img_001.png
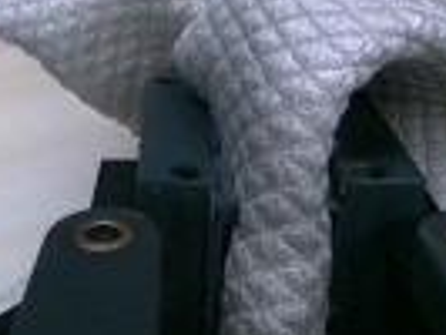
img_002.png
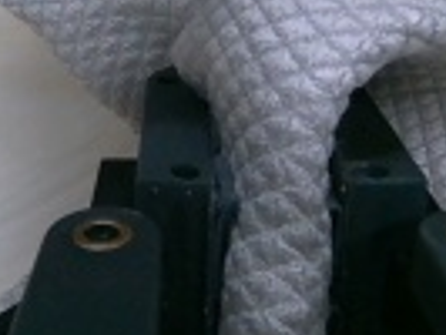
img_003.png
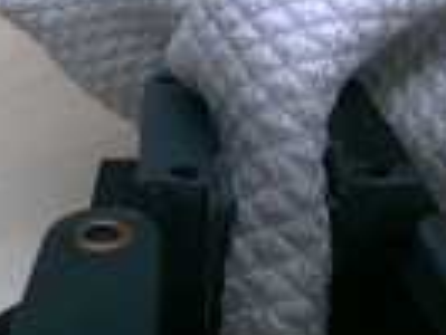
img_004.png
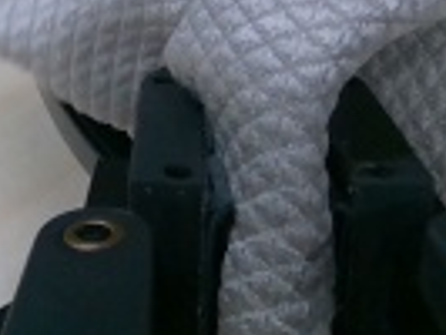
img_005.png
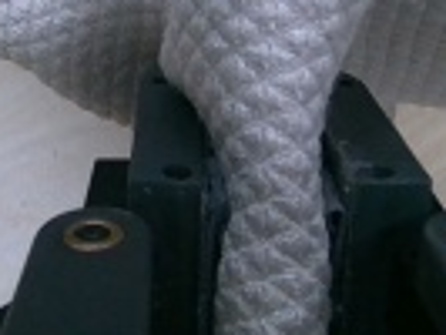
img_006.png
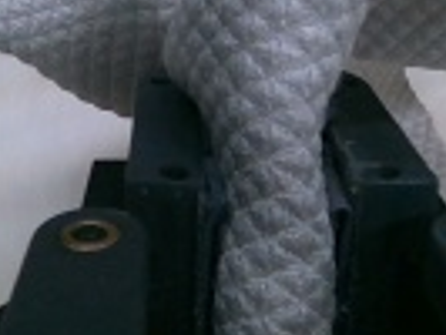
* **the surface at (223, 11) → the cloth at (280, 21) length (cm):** 0.7
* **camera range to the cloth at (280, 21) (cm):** 8.1
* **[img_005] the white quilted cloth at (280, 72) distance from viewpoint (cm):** 8.5
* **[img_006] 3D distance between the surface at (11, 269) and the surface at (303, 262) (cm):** 8.8
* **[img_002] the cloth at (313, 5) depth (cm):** 8.4
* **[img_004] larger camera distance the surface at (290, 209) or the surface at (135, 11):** surface at (135, 11)
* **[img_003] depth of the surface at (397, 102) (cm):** 10.9
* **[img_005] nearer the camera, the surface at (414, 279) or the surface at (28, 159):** surface at (414, 279)
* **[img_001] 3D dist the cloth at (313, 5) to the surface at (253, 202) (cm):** 2.4
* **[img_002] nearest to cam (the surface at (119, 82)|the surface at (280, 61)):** surface at (280, 61)
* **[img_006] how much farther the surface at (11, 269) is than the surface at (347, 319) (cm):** 7.0
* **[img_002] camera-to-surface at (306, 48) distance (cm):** 8.3
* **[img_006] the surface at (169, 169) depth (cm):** 8.0
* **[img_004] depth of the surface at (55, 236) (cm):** 7.2
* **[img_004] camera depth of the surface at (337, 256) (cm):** 8.6
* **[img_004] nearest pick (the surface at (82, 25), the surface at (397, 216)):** surface at (397, 216)
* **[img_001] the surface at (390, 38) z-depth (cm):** 8.4
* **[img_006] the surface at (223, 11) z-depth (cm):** 8.3
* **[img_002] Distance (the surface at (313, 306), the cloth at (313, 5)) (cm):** 3.4
